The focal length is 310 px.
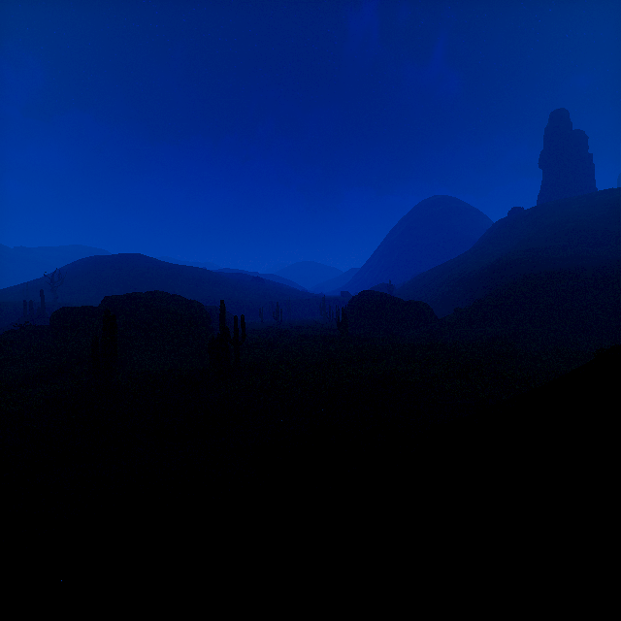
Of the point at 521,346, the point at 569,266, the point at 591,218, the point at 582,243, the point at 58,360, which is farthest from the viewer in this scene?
the point at 591,218

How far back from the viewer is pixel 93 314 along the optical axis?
24141mm

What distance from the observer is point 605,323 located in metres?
26.0

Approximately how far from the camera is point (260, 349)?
24219mm

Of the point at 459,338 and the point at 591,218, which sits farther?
the point at 591,218

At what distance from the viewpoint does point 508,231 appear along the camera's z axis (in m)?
72.9

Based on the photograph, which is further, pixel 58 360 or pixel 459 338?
pixel 459 338

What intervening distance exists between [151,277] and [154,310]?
5682 centimetres

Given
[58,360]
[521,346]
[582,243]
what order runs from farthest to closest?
[582,243]
[521,346]
[58,360]

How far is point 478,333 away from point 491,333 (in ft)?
3.22

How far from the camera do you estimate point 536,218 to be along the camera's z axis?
66.5 m

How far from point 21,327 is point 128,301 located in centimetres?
738

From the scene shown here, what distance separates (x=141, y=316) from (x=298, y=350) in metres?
13.1

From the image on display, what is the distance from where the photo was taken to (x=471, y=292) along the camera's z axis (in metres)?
48.8

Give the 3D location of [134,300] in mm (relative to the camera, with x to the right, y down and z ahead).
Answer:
(-16041, -928, 28281)

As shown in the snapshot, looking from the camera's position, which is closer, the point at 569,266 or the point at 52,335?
the point at 52,335

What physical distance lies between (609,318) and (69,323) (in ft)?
142

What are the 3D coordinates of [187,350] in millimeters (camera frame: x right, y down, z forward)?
(-8796, 2886, 22250)

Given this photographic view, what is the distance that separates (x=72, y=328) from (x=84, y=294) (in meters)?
54.1

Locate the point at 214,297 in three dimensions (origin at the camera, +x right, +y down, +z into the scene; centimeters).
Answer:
(-2320, -318, 7538)

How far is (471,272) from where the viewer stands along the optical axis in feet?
185

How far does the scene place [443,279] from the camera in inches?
2491

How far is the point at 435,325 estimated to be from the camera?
33.8m
